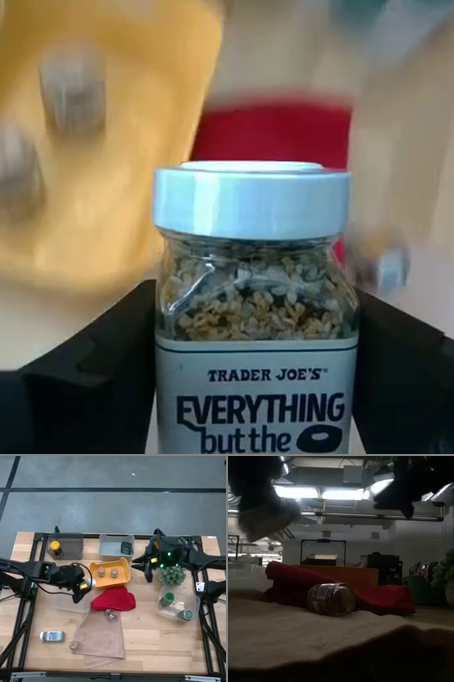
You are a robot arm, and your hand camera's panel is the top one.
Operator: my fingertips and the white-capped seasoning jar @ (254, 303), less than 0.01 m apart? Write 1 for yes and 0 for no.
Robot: 0
